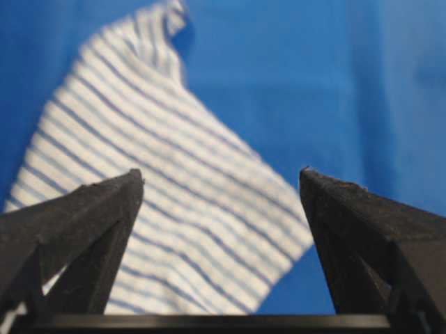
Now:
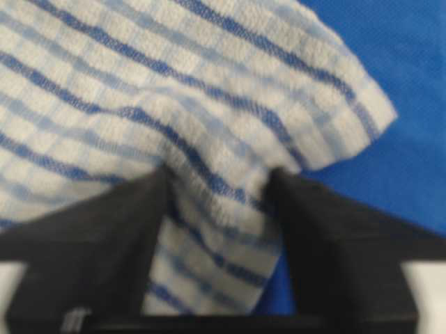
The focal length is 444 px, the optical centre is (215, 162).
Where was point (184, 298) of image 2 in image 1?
out of view
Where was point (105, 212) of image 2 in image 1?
on the gripper
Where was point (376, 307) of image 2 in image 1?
on the gripper
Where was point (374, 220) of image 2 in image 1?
on the gripper
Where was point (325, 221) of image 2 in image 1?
on the gripper
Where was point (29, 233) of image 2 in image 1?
on the gripper
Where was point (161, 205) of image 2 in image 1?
on the gripper
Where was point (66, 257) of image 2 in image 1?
on the gripper
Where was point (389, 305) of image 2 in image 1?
on the gripper
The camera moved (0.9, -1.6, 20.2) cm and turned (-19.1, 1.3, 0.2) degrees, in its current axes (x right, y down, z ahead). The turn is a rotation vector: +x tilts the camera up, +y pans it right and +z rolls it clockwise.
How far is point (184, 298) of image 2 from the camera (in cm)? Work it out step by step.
In image 1: out of view, so can't triangulate
Estimated depth ≈ 16.7 cm
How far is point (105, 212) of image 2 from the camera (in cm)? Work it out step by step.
In image 1: it moves with the camera, so can't triangulate
Estimated depth ≈ 11.2 cm
